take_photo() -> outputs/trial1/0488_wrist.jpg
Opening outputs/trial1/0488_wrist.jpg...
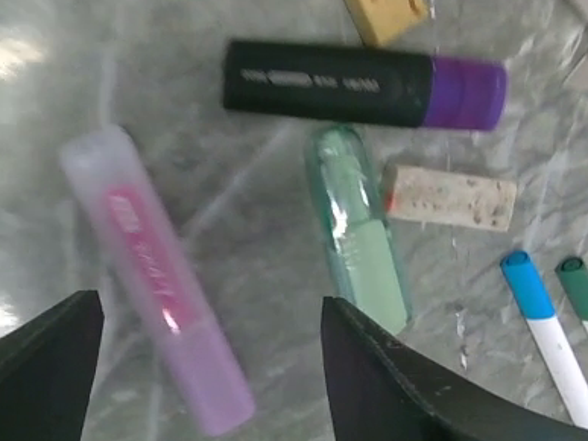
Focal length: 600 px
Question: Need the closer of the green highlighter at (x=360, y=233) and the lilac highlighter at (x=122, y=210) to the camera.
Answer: the lilac highlighter

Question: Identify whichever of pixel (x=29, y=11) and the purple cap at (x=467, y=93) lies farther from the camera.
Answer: the purple cap at (x=467, y=93)

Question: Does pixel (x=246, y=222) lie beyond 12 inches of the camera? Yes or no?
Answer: no

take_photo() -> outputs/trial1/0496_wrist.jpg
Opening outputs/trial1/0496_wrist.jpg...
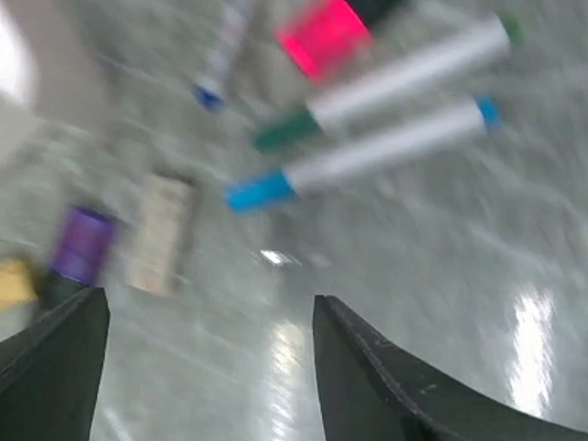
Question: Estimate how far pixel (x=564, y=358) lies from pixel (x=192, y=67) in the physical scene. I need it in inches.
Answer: roughly 8.4 inches

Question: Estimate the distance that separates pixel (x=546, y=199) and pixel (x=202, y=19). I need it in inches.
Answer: roughly 7.0 inches

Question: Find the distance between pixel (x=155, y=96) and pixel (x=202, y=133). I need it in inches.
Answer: roughly 1.2 inches

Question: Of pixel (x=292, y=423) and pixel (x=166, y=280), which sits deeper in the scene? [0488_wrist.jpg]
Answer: pixel (x=292, y=423)

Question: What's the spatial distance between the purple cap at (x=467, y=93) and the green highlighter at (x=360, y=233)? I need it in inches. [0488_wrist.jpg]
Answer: roughly 2.5 inches

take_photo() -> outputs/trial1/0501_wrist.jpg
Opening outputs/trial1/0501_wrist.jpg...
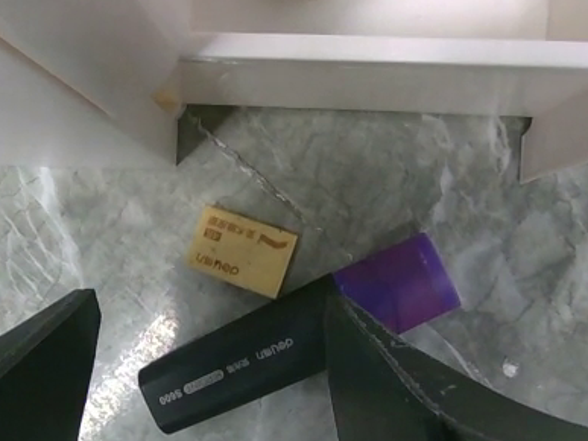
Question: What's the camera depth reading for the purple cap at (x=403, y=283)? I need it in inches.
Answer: roughly 7.4 inches

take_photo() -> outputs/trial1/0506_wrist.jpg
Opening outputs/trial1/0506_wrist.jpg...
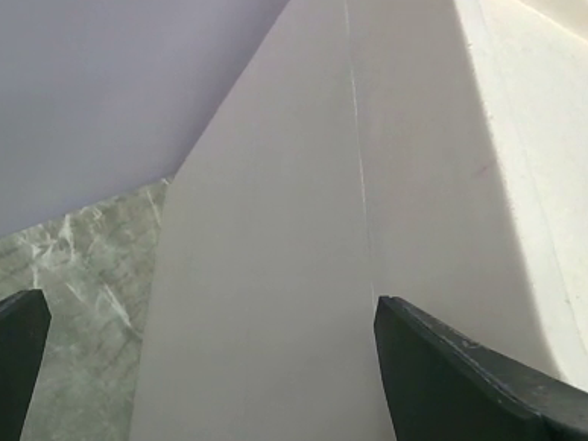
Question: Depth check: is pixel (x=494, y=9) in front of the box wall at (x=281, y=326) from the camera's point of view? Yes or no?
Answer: no

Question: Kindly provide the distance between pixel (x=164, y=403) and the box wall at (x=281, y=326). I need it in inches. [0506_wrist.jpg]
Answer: roughly 4.4 inches

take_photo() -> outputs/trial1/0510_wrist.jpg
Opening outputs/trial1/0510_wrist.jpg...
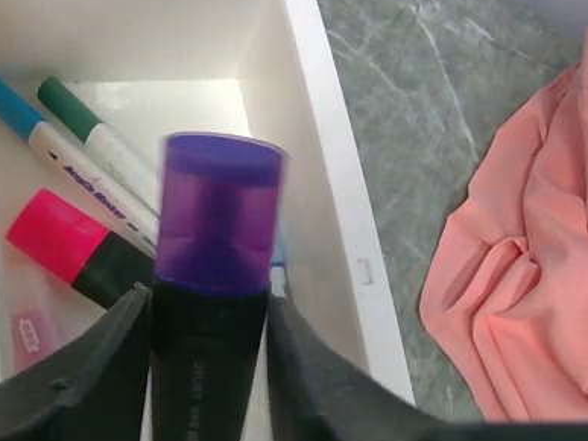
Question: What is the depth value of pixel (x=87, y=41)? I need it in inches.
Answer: roughly 9.3 inches

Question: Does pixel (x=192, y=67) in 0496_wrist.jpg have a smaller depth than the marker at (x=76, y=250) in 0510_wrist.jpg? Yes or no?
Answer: no

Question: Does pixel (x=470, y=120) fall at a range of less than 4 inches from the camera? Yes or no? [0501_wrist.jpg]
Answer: no

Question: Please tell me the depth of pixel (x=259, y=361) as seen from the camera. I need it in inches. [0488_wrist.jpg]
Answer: roughly 9.3 inches

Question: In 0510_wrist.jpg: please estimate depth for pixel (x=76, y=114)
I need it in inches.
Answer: roughly 9.7 inches

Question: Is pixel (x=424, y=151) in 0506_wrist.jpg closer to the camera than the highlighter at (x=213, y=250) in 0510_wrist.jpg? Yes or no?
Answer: no

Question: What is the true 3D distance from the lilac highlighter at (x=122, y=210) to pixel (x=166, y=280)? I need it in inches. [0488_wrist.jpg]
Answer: roughly 1.1 inches

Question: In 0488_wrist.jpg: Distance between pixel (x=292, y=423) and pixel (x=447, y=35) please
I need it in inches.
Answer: roughly 6.5 inches

